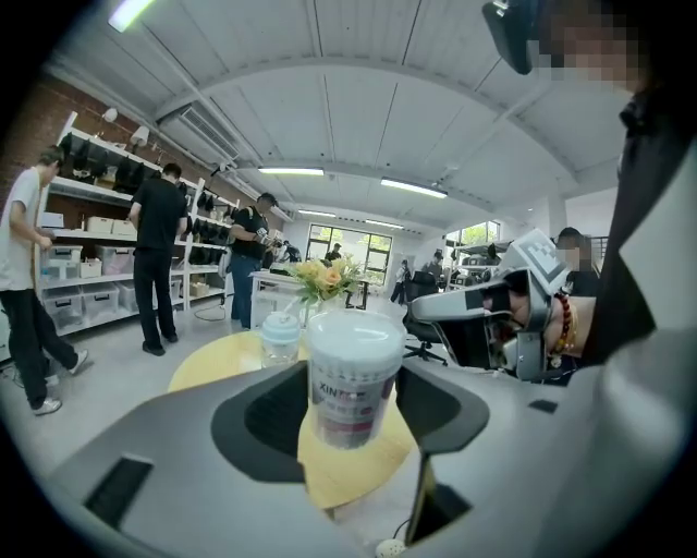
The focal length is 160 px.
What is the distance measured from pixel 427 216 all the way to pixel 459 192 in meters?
1.60

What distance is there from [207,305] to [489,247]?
15.706 feet

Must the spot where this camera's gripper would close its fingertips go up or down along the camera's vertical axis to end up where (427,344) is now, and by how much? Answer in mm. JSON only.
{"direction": "down", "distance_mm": 752}

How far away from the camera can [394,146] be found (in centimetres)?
198.9

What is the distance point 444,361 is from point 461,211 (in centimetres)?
355.3

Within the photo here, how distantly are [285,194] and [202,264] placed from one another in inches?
116.71

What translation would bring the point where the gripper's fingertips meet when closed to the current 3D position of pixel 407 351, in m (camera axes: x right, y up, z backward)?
(0.782, -0.894, -1.929)

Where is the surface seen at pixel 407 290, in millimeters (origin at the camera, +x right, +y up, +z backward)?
(787, -126, -2122)

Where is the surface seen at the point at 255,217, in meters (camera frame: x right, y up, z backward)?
(-1.111, 0.757, -1.727)

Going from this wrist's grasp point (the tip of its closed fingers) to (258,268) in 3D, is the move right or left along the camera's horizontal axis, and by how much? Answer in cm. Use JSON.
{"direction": "left", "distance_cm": 114.6}

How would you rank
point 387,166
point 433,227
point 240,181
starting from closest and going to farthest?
point 387,166, point 240,181, point 433,227

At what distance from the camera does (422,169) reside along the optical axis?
2.37 meters

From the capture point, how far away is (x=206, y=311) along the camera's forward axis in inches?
80.79

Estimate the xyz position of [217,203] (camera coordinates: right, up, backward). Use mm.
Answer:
(-2252, 1333, -2211)

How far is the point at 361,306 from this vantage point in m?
4.05

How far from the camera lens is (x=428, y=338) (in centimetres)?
160.1

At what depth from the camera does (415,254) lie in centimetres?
507.0

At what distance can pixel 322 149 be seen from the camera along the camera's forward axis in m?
2.31

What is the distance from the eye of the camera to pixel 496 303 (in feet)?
0.41

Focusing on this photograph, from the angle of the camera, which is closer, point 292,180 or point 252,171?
point 252,171

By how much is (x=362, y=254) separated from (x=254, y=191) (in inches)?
138.25

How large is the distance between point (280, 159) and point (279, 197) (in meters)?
1.93

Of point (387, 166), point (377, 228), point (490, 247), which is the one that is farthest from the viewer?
point (377, 228)

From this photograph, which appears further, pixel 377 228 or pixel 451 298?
pixel 377 228

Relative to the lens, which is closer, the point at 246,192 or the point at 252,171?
the point at 252,171

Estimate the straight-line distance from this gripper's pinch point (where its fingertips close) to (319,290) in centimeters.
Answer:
33.0

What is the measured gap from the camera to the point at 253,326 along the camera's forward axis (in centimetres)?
170.6
